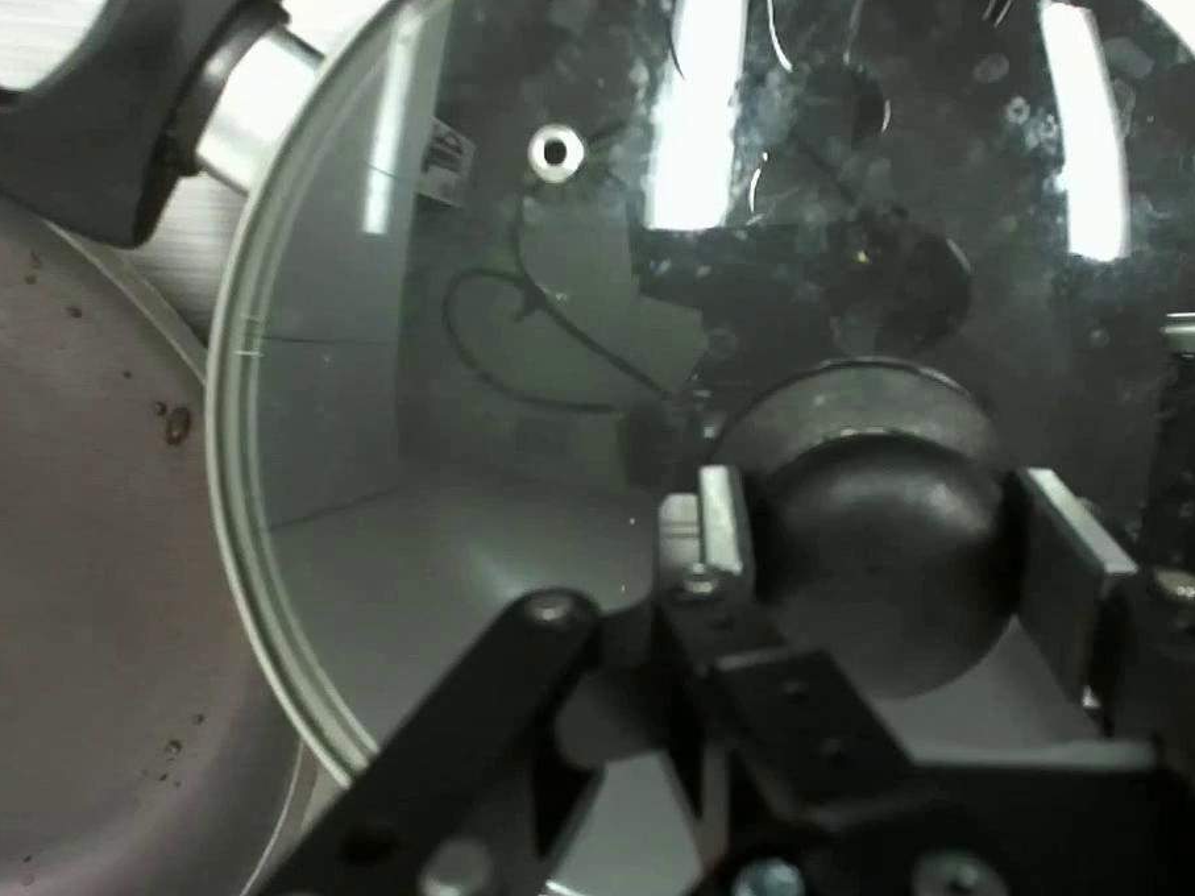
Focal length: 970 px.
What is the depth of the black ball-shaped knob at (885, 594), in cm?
16.1
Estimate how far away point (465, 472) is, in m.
0.211
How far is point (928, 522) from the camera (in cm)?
15.5
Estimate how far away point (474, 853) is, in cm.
8.4
